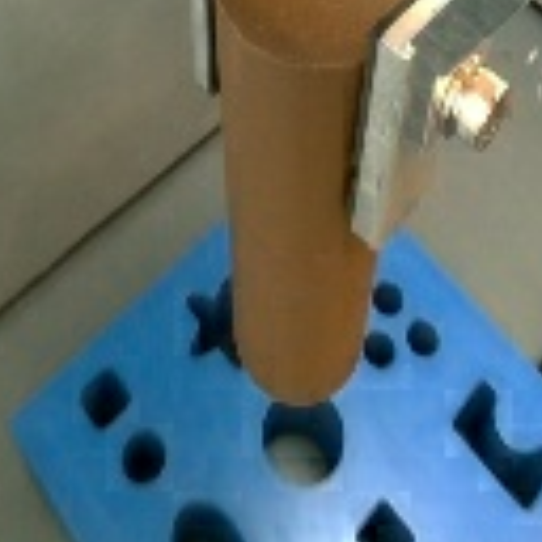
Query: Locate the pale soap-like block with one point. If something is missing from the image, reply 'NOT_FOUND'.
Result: NOT_FOUND
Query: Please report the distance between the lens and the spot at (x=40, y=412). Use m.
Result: 0.344 m
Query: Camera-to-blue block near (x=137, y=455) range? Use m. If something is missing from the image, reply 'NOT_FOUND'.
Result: 0.353 m
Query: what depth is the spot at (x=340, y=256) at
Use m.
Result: 0.154 m
